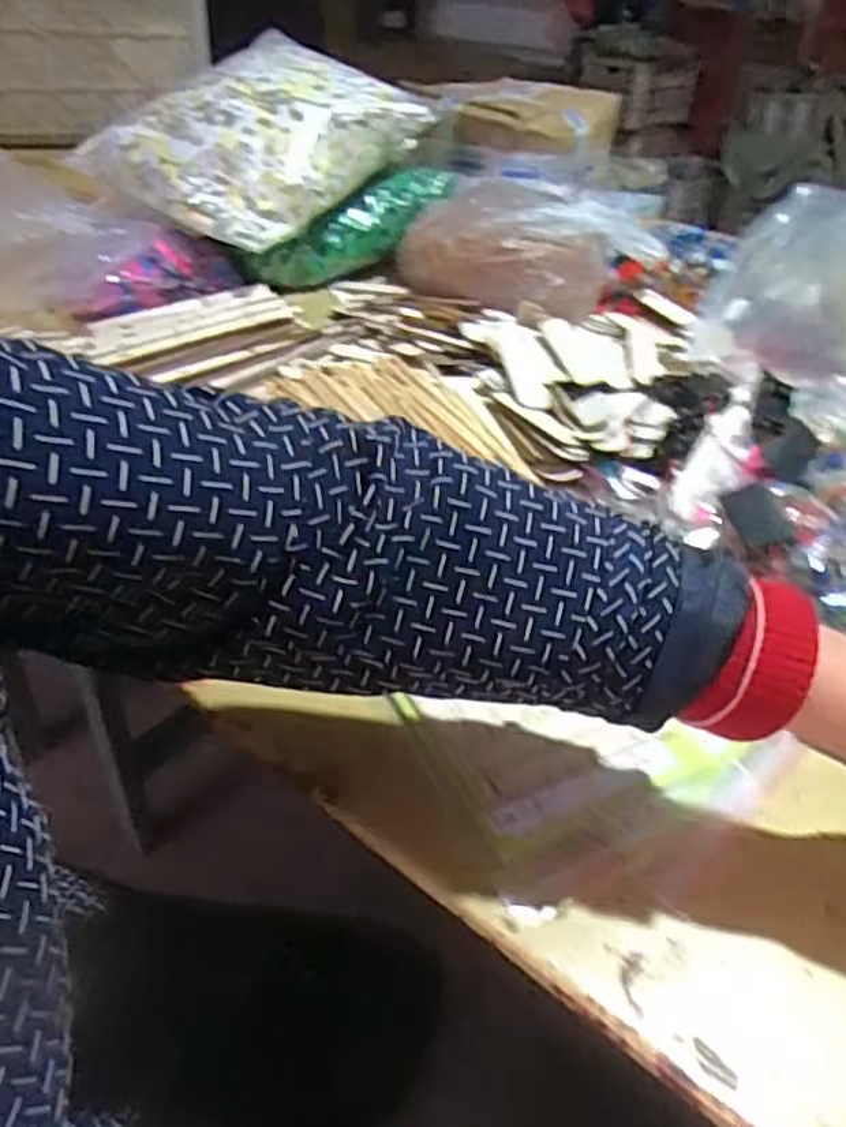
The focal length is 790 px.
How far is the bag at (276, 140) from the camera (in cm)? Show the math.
Edges: (71, 161), (436, 116)
True span ≈ 43.8 cm
Span in pixels = √((436 - 71)² + (161 - 116)²) = 368 px
Depth = focal length × true span / span in pixels = 790 × 43.8 / 368 = 94.0 cm
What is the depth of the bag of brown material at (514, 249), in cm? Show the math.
Edges: (411, 222), (661, 261)
True span ≈ 31.5 cm
Span in pixels = √((661 - 411)² + (261 - 222)²) = 253 px
Depth = focal length × true span / span in pixels = 790 × 31.5 / 253 = 98.4 cm
